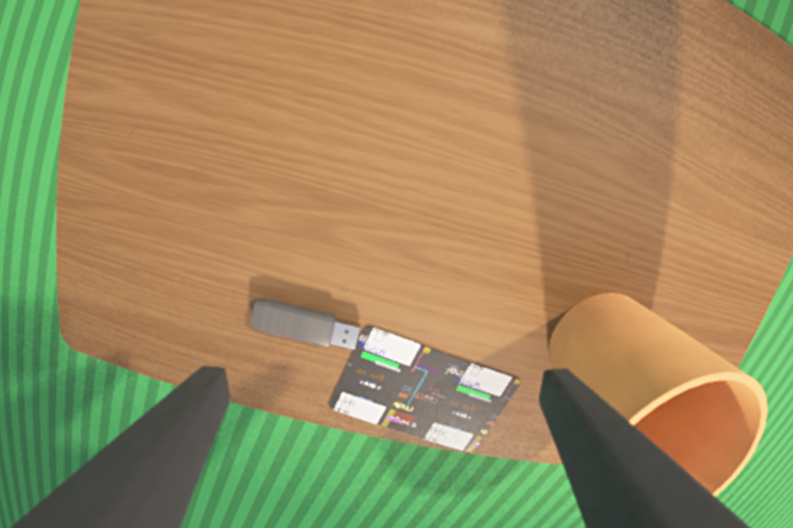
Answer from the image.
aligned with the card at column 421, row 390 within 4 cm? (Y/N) N
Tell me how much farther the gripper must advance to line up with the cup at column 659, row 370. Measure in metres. Ignoring sideways offset, the cup at column 659, row 370 is ahead of the fingertips along the approach axis by 0.028 m.
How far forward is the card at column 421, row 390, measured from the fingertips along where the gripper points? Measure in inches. The forward distance from the fingertips along the gripper's axis to the card at column 421, row 390 is 4.2 in.
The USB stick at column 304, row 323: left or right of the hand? Horizontally, the USB stick at column 304, row 323 is offset from the gripper to the left.
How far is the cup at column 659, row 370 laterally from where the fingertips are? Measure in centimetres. The lateral offset of the cup at column 659, row 370 from the gripper fingertips is 9.3 cm right.
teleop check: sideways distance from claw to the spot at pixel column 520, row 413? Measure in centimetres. With respect to the gripper tips, the lateral displacement of the spot at pixel column 520, row 413 is 7.3 cm right.
